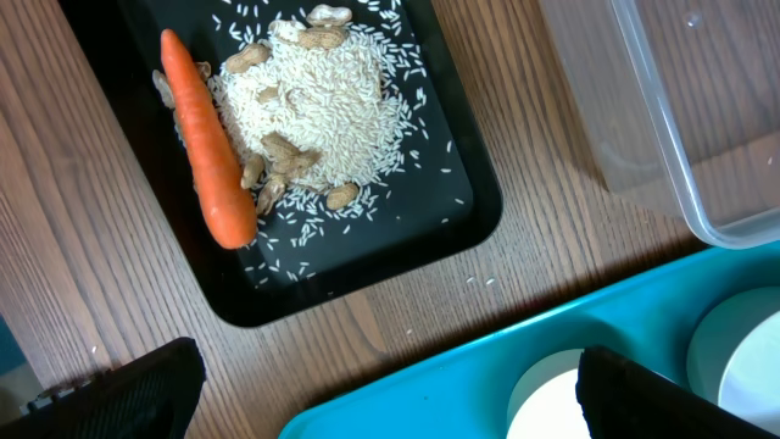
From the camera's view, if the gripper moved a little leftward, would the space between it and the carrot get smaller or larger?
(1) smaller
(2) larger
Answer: 1
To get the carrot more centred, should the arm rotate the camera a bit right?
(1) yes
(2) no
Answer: 2
